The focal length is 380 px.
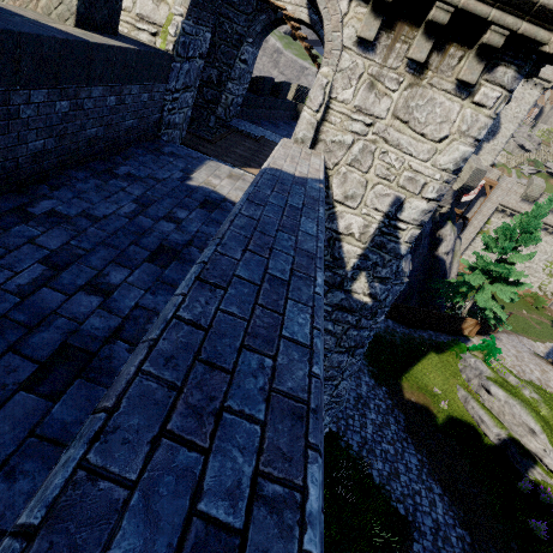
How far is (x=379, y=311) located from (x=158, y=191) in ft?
20.9

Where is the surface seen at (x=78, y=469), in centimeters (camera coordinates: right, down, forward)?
(-66, 64, 119)

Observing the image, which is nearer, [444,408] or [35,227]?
[35,227]

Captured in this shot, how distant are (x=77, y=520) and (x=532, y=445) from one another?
2383 cm

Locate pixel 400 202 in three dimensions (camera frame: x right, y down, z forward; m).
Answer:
(2.62, -1.59, 8.78)

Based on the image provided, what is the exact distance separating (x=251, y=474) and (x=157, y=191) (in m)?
5.41

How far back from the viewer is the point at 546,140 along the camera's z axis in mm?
83638

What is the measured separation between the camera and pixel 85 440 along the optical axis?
128cm

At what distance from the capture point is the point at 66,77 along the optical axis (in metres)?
4.66

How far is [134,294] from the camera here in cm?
369

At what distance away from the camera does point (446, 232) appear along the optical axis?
3134 cm

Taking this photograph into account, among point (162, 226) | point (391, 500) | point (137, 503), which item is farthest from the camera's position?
point (391, 500)

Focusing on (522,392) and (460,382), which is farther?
(460,382)

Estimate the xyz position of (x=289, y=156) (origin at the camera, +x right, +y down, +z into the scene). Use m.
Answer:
(0.18, -2.09, 6.91)

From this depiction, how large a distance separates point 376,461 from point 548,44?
15232 millimetres

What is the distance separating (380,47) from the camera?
7.58 m

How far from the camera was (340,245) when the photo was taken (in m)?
9.35

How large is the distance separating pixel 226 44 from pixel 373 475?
1800 centimetres

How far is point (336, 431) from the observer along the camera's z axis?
1730 cm

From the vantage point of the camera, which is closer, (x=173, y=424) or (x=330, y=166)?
(x=173, y=424)

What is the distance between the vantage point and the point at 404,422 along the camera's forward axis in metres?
19.7

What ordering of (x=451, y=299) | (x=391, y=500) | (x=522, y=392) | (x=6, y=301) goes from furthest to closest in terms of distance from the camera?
(x=451, y=299) → (x=522, y=392) → (x=391, y=500) → (x=6, y=301)

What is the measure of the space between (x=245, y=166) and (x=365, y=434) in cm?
1330
